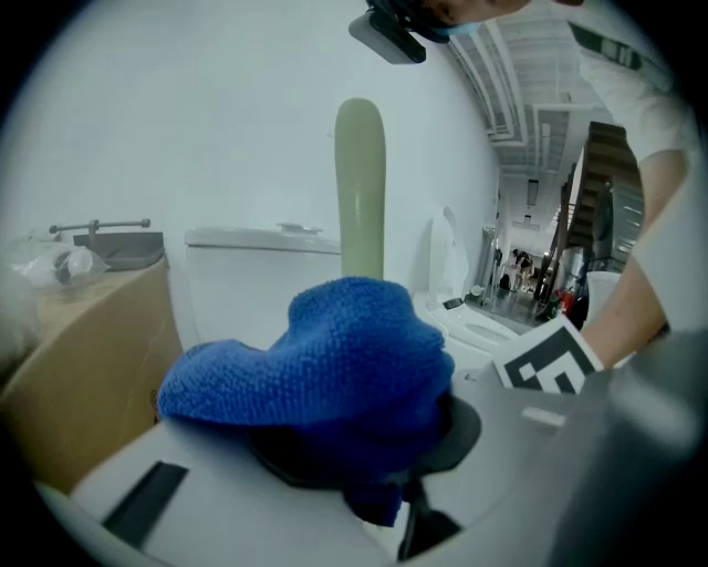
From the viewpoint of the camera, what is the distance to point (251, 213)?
38.0 centimetres

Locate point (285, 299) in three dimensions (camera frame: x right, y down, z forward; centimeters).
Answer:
(-11.9, 2.9, 27.2)

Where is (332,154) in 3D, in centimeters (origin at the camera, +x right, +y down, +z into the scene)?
(-7.6, -42.0, 46.4)

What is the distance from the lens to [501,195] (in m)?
2.319

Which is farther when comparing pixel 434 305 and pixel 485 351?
pixel 434 305

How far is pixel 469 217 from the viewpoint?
1.316 metres

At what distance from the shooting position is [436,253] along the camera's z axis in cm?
76.1

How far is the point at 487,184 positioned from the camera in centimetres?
159.9

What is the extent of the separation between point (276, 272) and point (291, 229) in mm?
87

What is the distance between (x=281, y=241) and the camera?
0.239 meters

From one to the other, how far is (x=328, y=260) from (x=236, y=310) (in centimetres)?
17.6

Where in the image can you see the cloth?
(322, 364)

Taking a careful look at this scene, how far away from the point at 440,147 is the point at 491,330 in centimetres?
112.3

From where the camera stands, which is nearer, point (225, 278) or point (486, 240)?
point (225, 278)

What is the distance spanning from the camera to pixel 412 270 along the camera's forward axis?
86.2 cm

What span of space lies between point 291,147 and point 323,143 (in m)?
0.110

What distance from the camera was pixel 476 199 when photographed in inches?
53.90

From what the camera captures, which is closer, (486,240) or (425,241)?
(425,241)
